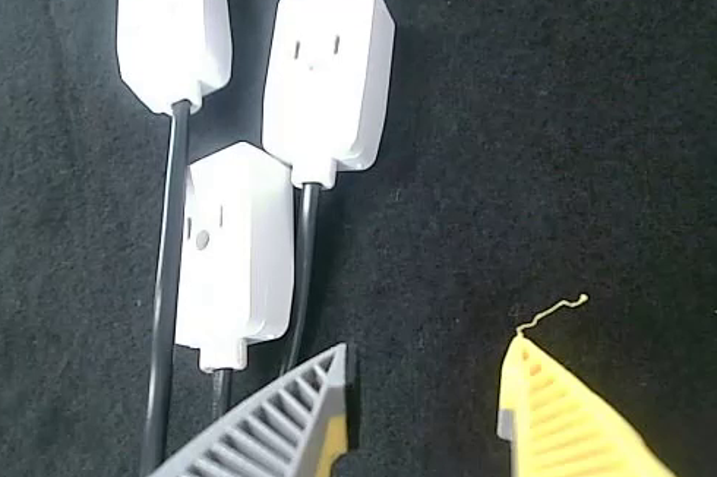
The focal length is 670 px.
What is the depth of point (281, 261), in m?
0.166
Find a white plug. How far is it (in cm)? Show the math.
Location: (334, 31)
Edge pixels: (267, 77), (387, 89)
Size in the image = √((387 − 267)² + (89 − 77)²) = 121 px
Actual size ≈ 3.2 cm
Distance from the camera = focal length × actual size ÷ size in the image = 670 × 3.2 ÷ 121 = 17.7 cm
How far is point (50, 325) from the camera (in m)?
0.199
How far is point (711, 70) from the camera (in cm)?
16.1
